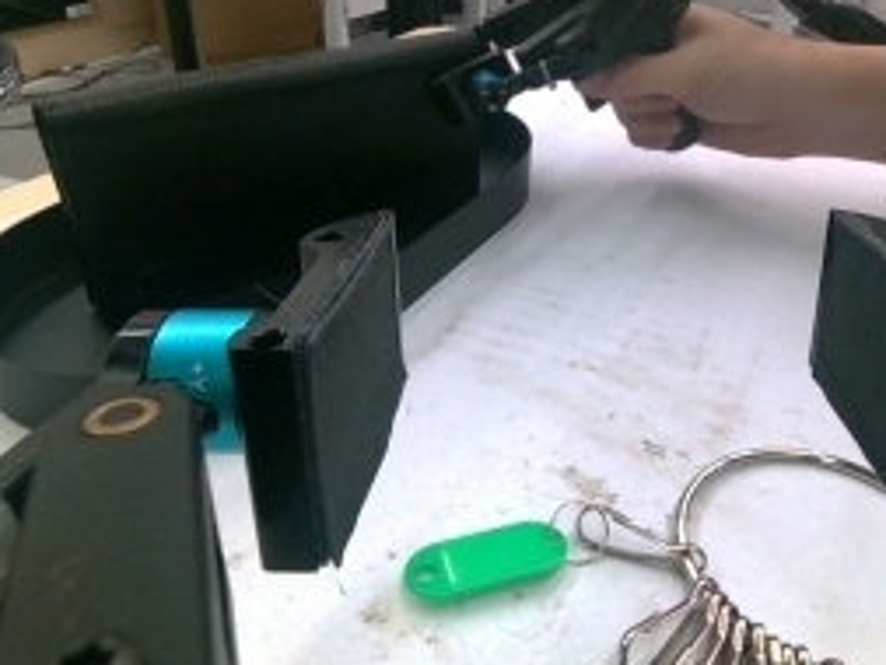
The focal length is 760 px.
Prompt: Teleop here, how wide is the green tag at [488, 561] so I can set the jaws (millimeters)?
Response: 16 millimeters

